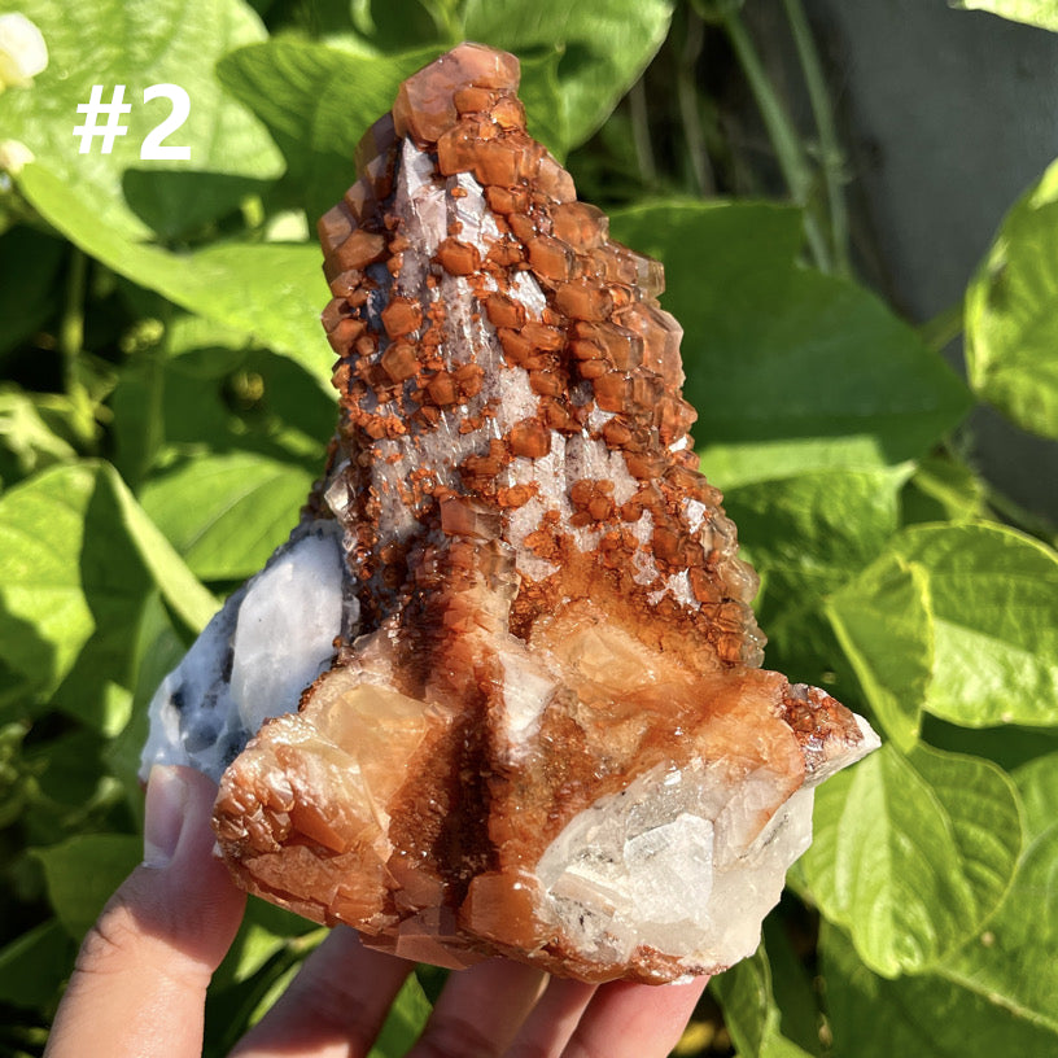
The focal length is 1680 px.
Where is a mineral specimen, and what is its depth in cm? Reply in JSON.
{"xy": [501, 595], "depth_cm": 24.6}
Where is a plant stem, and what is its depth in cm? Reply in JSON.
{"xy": [779, 135], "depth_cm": 42.4}
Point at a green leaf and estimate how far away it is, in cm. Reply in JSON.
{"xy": [788, 349], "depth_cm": 34.7}
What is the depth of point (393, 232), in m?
0.251
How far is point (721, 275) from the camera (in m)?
0.344
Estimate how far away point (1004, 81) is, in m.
0.388
